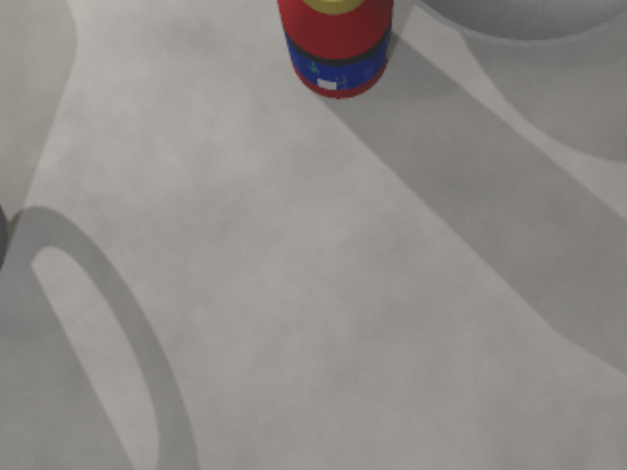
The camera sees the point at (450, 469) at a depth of 42.1cm.
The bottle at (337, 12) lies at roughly 35.8cm from the camera.
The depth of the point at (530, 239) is 43.2cm.
